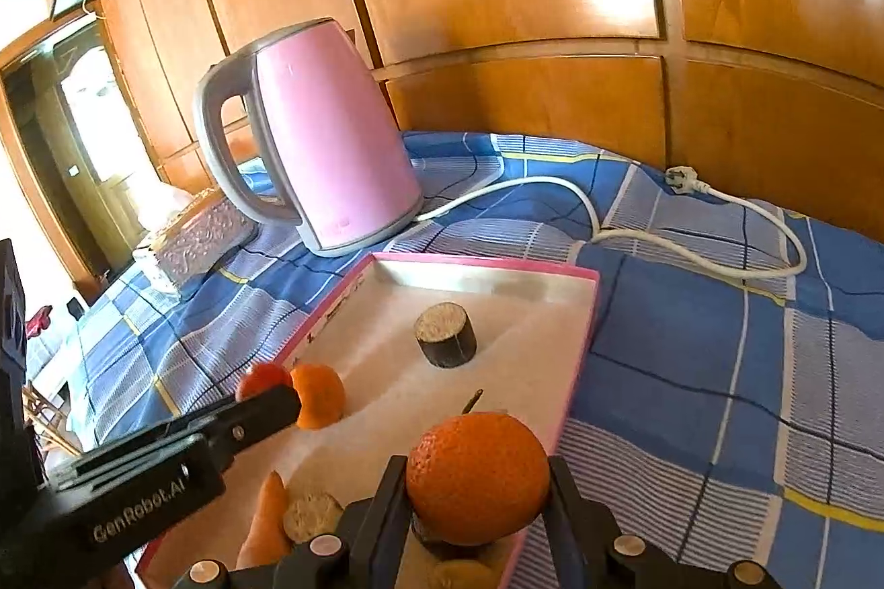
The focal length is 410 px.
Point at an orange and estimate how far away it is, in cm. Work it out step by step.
Position in the image: (478, 476)
Edge pixels: (413, 504), (543, 450)
Size in pixels = sqrt((543 - 413)^2 + (504 - 450)^2) = 141 px
Actual size: about 3.5 cm
Distance = focal length * actual size / size in pixels = 410 * 3.5 / 141 = 10.2 cm
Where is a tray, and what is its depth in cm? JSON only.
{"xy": [531, 312], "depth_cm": 27.4}
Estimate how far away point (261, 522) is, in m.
0.168
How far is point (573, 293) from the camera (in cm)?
26.3
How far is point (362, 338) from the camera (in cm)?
28.9
